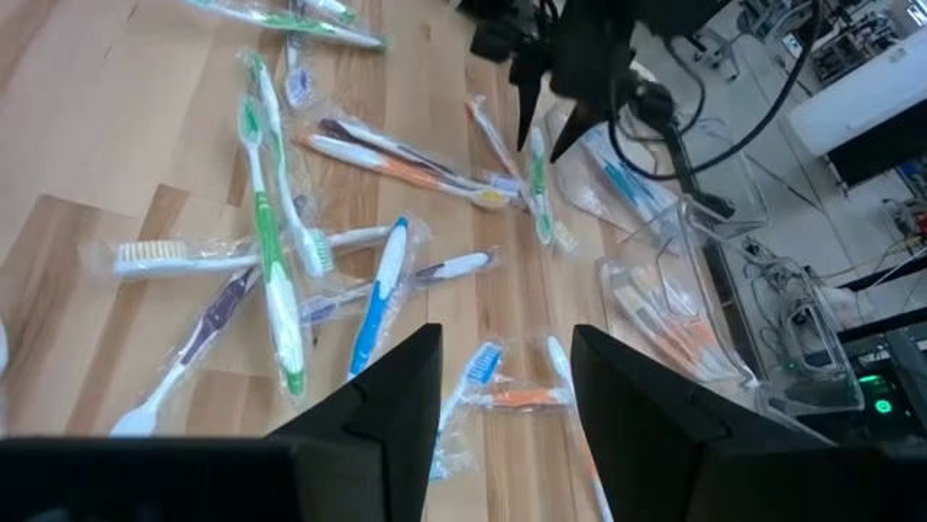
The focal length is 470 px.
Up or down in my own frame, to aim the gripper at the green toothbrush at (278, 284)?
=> down
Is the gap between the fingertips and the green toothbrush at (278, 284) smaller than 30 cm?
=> yes
